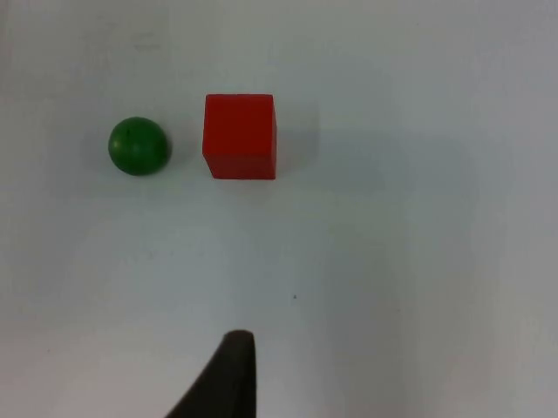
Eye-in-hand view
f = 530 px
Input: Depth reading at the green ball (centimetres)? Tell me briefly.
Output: Around 38.4cm.
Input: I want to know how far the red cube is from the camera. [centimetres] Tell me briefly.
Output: Estimated at 36.5cm.
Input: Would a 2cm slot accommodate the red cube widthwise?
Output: no
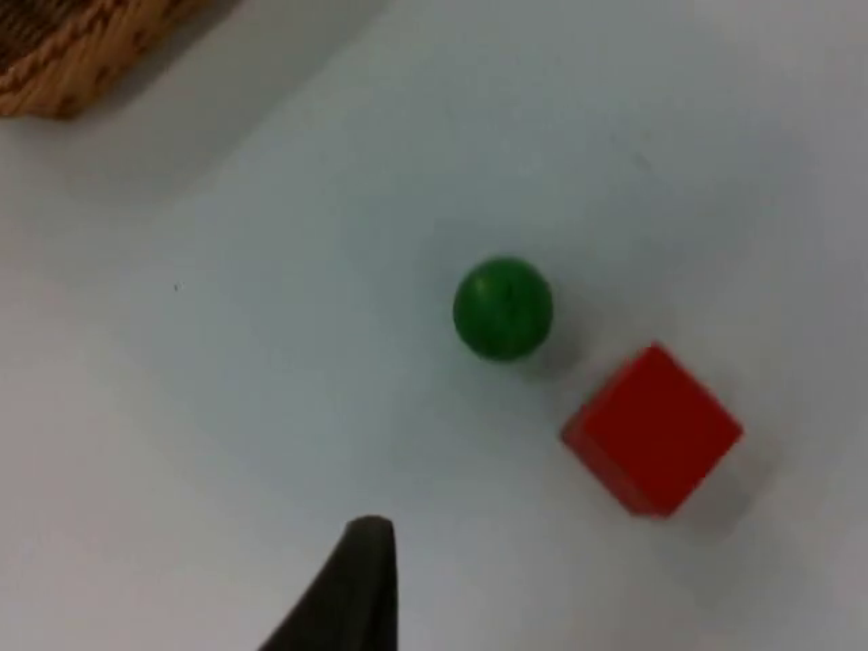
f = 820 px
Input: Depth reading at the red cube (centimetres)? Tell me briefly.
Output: Around 32.0cm.
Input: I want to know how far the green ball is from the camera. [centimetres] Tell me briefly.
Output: Estimated at 34.3cm.
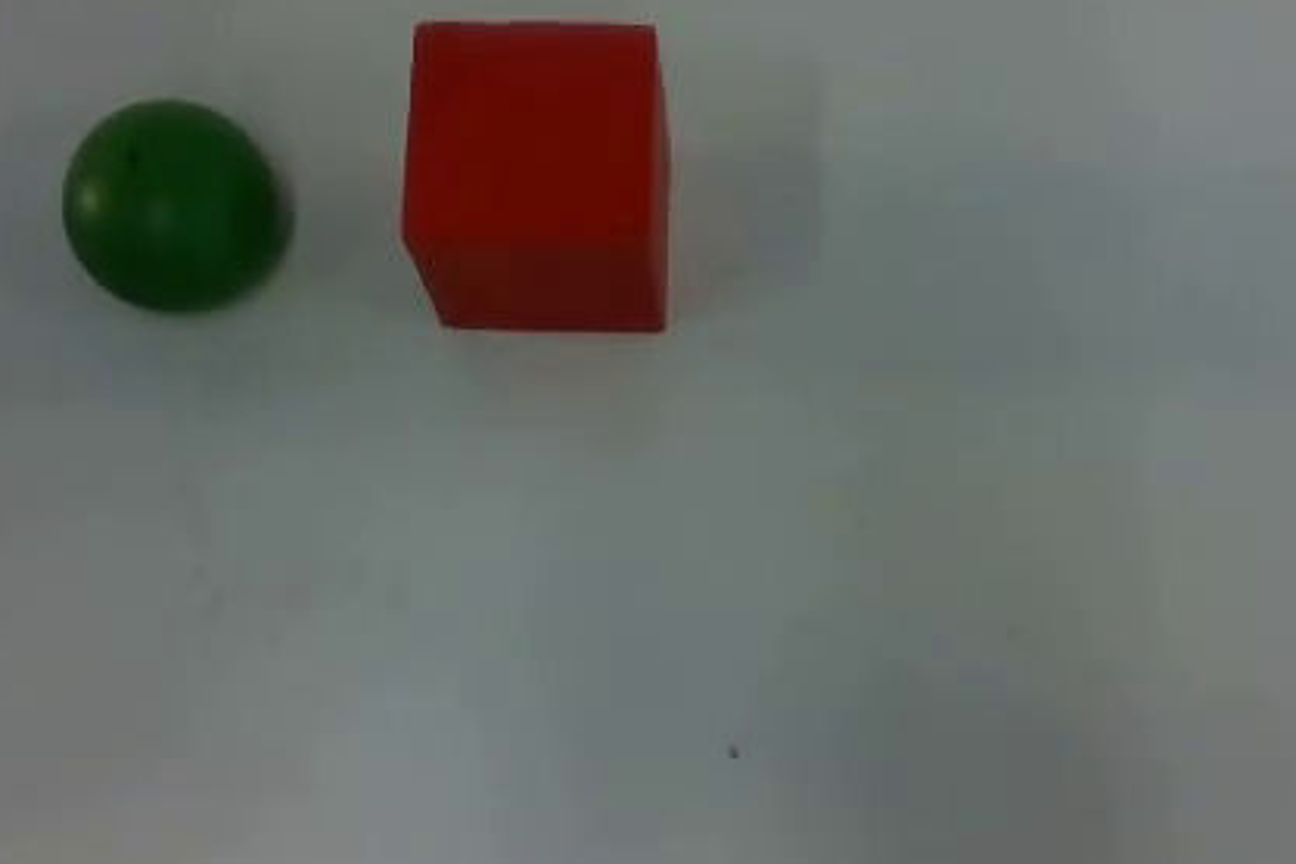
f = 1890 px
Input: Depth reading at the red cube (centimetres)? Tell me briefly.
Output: Around 36.4cm.
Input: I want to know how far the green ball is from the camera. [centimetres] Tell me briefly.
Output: Estimated at 38.1cm.
